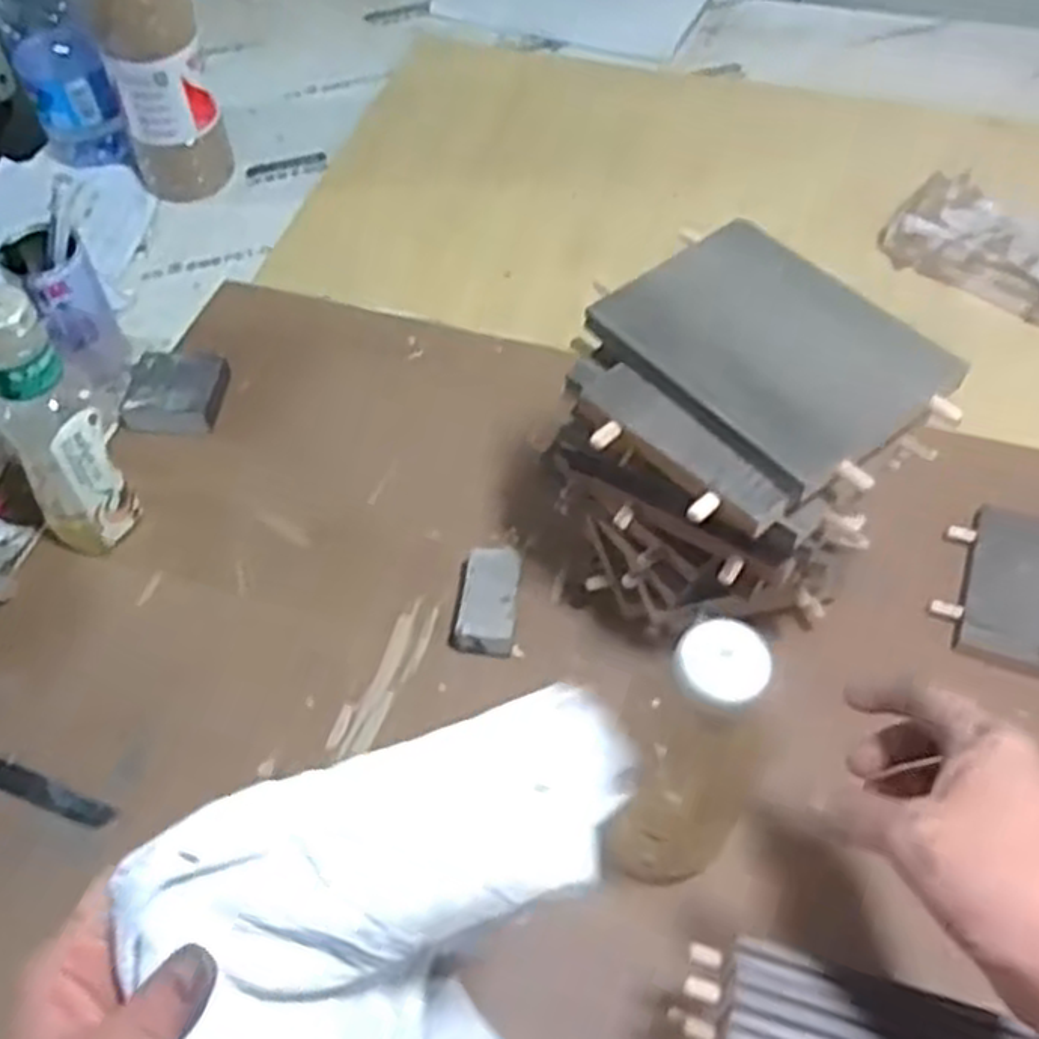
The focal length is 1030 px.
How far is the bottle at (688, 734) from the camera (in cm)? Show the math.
Edge pixels: (735, 619), (654, 883)
Actual size ≈ 13.4 cm
Apparent size = √((735 - 654)² + (883 - 619)²) = 276 px
Depth = focal length × actual size / apparent size = 1030 × 13.4 / 276 = 50.0 cm
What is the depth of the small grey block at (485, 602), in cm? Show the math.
Edge pixels: (490, 547), (480, 655)
Actual size ≈ 7.0 cm
Apparent size = √((490 - 480)² + (655 - 547)²) = 108 px
Depth = focal length × actual size / apparent size = 1030 × 7.0 / 108 = 66.8 cm
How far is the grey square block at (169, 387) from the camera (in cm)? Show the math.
Edge pixels: (125, 393), (225, 393)
Actual size ≈ 7.8 cm
Apparent size = 225 - 125 = 100 px
Depth = focal length × actual size / apparent size = 1030 × 7.8 / 100 = 80.3 cm
